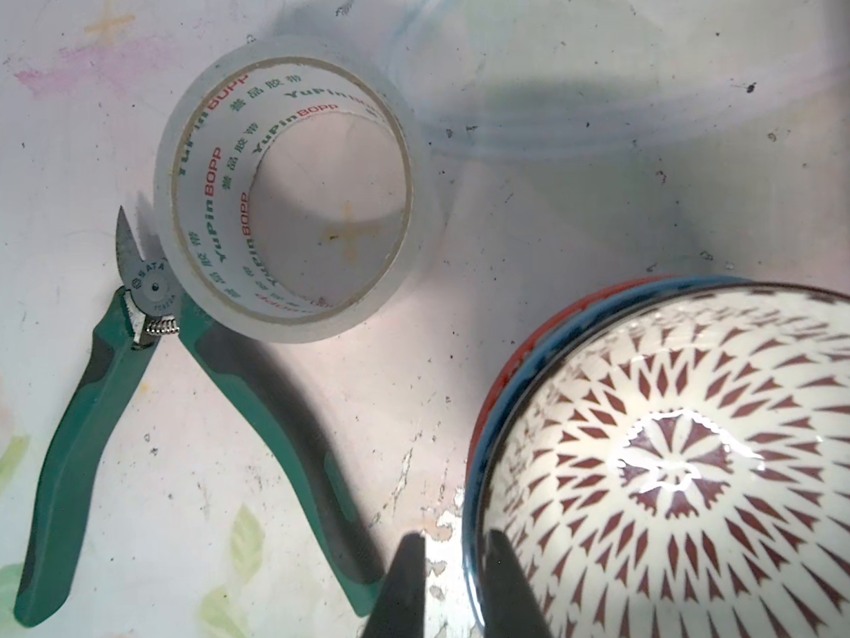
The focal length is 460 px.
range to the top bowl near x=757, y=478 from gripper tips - 4.0 inches
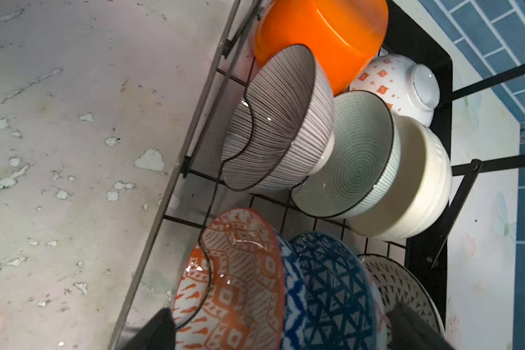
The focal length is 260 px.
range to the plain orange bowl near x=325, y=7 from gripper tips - 7.9 inches
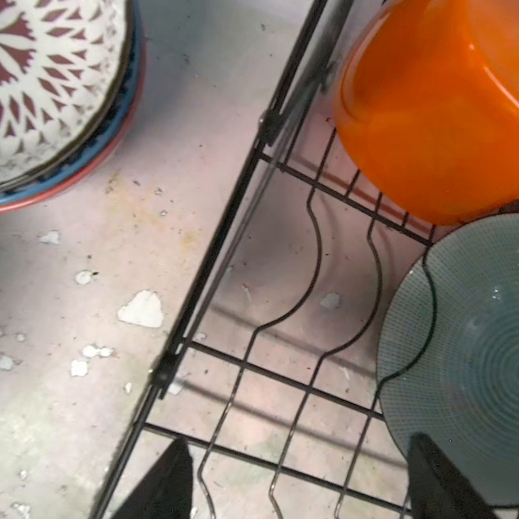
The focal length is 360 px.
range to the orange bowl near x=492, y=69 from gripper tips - 5.0 inches
